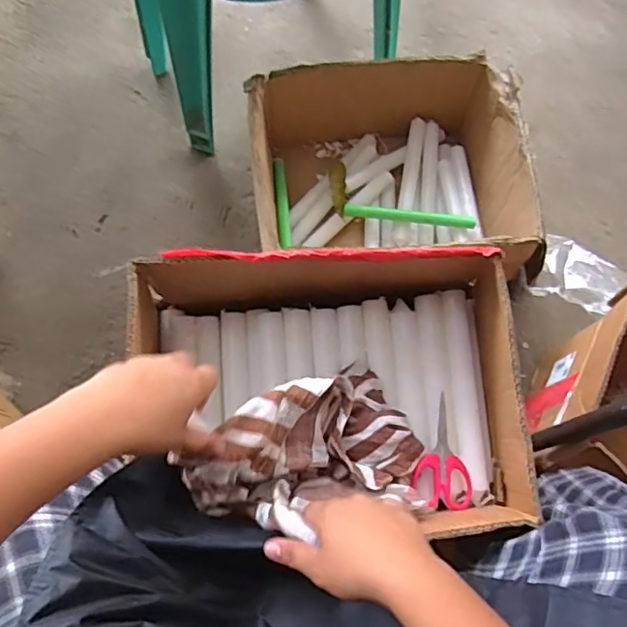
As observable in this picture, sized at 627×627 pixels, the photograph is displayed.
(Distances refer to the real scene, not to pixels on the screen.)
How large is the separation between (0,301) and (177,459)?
77.5 cm

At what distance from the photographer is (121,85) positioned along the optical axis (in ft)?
4.103

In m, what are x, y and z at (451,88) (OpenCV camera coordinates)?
(0.260, -0.424, 1.084)

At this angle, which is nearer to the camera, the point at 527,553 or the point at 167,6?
the point at 527,553

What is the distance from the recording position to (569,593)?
15.85 inches

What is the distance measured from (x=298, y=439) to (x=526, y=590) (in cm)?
22.2

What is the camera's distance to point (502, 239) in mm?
913

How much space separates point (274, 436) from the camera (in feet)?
1.695

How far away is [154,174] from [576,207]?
86.8cm

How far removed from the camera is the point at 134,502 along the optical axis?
1.612 ft

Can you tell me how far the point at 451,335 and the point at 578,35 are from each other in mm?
1091

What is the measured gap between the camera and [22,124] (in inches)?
47.53

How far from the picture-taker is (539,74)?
1.302m

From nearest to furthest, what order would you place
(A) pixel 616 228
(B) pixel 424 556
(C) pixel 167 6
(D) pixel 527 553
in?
(B) pixel 424 556 < (D) pixel 527 553 < (C) pixel 167 6 < (A) pixel 616 228

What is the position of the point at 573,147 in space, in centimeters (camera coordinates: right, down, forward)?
(55.9, -35.7, 123.9)

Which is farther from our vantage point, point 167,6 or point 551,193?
point 551,193

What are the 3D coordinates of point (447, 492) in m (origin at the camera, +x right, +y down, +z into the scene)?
(0.136, 0.181, 0.583)

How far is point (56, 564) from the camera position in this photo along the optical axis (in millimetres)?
429

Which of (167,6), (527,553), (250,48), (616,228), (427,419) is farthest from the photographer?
(250,48)

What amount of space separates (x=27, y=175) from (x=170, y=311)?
2.320ft

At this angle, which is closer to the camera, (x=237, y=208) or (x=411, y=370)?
(x=411, y=370)

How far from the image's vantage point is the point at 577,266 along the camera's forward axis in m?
1.011

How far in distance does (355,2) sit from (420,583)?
4.455ft
